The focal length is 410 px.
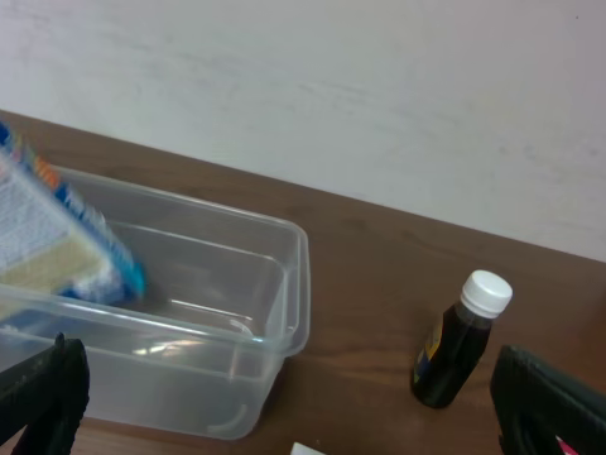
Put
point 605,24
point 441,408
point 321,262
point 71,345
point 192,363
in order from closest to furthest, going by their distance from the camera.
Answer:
point 71,345
point 192,363
point 441,408
point 321,262
point 605,24

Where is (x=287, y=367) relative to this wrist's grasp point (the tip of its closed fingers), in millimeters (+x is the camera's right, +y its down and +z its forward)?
(-9, 75, 227)

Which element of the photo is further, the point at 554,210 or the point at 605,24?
the point at 554,210

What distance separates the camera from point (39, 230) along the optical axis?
0.222 metres

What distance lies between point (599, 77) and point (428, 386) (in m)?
0.482

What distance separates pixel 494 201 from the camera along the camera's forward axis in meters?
0.626

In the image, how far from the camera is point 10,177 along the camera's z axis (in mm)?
210

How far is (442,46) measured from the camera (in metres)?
0.522

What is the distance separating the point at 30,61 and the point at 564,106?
72.3 cm

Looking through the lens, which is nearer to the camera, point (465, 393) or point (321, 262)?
point (465, 393)

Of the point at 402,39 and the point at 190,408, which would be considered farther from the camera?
the point at 402,39

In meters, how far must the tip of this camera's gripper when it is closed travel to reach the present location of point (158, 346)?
0.125

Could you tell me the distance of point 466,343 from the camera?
29.5 cm

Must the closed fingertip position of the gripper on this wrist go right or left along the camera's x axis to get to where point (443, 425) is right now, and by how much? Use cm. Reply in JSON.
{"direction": "right", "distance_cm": 11.0}

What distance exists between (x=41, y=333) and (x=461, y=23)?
0.546 meters

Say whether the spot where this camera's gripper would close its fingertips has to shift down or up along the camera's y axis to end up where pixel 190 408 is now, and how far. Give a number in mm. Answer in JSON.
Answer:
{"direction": "down", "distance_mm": 68}

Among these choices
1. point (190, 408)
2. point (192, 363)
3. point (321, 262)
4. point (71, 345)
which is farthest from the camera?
point (321, 262)

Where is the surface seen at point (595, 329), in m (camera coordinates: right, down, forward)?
(0.346, 0.121, 0.494)

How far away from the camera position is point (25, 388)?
75 mm

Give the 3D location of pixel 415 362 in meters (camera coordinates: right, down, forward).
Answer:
(0.099, 0.118, 0.364)

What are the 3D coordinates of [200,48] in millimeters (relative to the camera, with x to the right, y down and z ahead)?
(-134, -232, 524)

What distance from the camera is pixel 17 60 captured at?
0.534 m

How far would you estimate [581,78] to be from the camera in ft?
1.774

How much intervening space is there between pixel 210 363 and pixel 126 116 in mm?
475

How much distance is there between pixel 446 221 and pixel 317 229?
24.0cm

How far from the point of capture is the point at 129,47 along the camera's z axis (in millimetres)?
525

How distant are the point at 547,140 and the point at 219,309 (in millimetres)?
511
